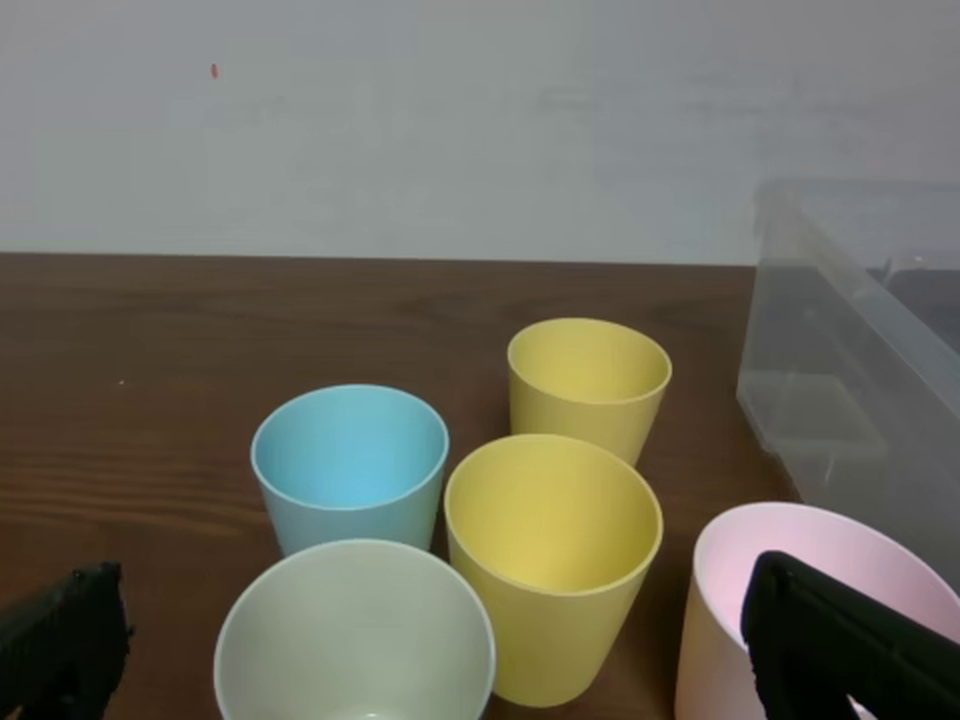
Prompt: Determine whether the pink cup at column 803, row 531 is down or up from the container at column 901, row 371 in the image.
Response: Down.

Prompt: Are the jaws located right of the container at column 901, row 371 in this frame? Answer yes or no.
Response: No.

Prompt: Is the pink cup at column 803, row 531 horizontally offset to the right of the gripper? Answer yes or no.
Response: Yes.

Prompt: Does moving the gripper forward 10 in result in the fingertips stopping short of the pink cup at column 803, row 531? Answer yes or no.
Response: No.

